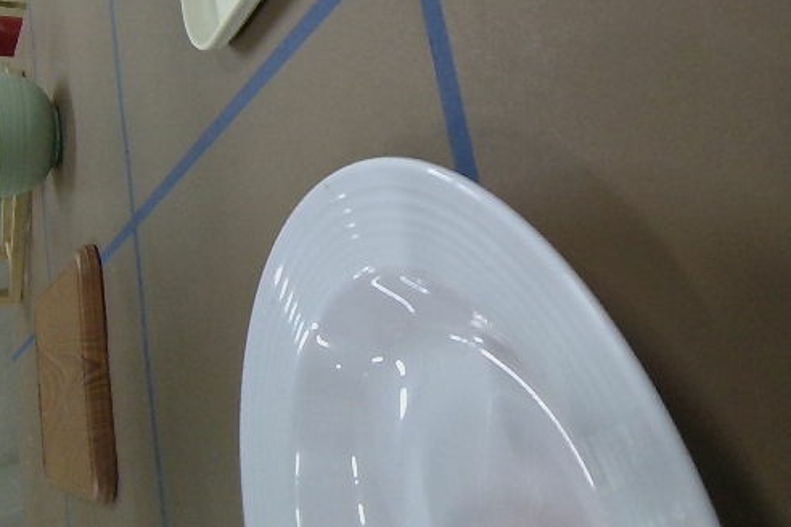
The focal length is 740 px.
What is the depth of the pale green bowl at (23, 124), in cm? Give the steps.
Real size ≈ 11.7 cm
Opposite edges: (23, 77), (23, 192)
Size in the image = 192 - 77 = 115 px
Depth = focal length * real size / size in the image = 740 * 11.7 / 115 = 75.3 cm
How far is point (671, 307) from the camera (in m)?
0.167
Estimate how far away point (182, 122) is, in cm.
45.0
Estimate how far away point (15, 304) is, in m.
1.057
